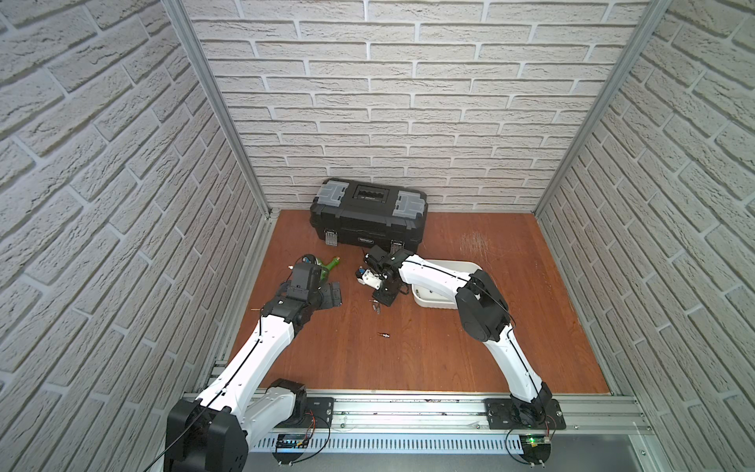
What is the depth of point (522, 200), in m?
1.224
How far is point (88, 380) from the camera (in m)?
0.524
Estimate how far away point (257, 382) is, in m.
0.473
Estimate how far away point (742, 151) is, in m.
0.534
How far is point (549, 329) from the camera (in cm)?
90.3
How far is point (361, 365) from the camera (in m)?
0.831
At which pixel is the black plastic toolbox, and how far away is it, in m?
(355, 213), 0.985 m
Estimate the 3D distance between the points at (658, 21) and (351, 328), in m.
1.160
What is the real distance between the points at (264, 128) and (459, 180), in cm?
74.2
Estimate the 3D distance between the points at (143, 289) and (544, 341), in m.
1.076
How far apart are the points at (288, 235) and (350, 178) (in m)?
0.344
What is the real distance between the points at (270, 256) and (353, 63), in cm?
72.3
